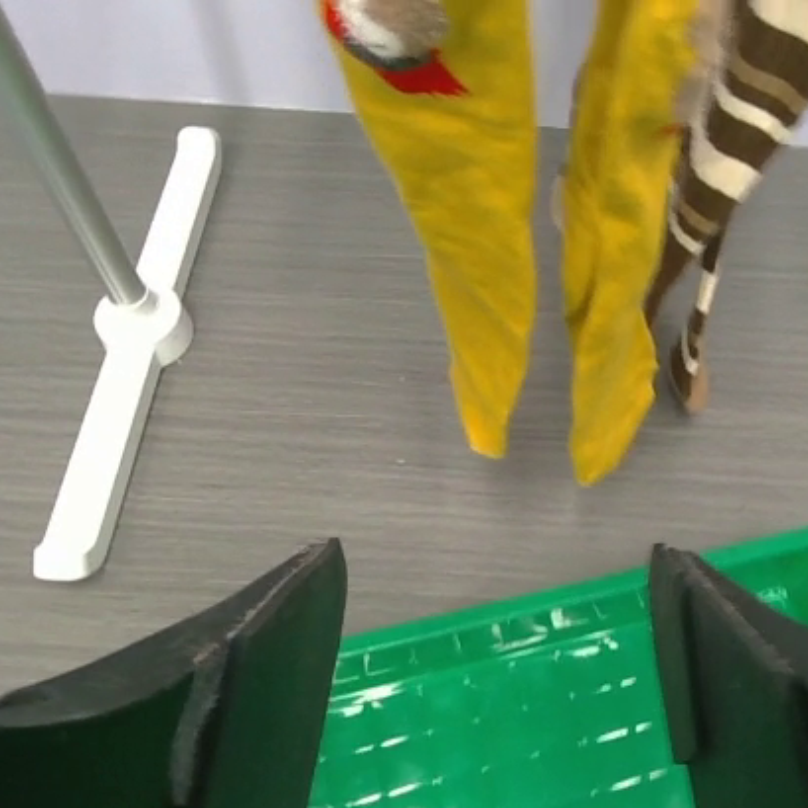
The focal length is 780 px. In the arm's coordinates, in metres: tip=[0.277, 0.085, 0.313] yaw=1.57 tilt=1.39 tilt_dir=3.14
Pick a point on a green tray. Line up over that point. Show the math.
Green tray: pixel (502, 805)
Spot straight below the gripper: (503, 783)
Error right in the image: about -0.001 m
Error up in the image: about -0.011 m
Image right, in the arm's axes = (cos(yaw), sin(yaw)) = (cos(1.57), sin(1.57)) = (0.001, 1.000)
Image up, in the arm's axes = (-sin(yaw), cos(yaw)) = (-1.000, 0.001)
Move = error right * image right + error up * image up = -0.001 * (0.001, 1.000) + (-0.011) * (-1.000, 0.001) = (0.011, -0.001) m
Target = tip + move = (0.277, 0.085) + (0.011, -0.001) = (0.288, 0.084) m
Distance to move = sqrt(0.011^2 + (-0.001)^2) = 0.011 m
Already lined up (within 0.02 m)? 0.011 < 0.02, so yes
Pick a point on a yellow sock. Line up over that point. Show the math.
Yellow sock: pixel (621, 159)
Spot straight below the gripper: (503, 783)
Error right in the image: about 0.033 m
Error up in the image: about 0.125 m
Image right, in the arm's axes = (cos(yaw), sin(yaw)) = (cos(1.57), sin(1.57)) = (0.001, 1.000)
Image up, in the arm's axes = (-sin(yaw), cos(yaw)) = (-1.000, 0.001)
Move = error right * image right + error up * image up = 0.033 * (0.001, 1.000) + 0.125 * (-1.000, 0.001) = (-0.125, 0.033) m
Target = tip + move = (0.277, 0.085) + (-0.125, 0.033) = (0.152, 0.118) m
Distance to move = sqrt((-0.125)^2 + 0.033^2) = 0.129 m
Already lined up (within 0.02 m)? 0.129 >= 0.02, so no
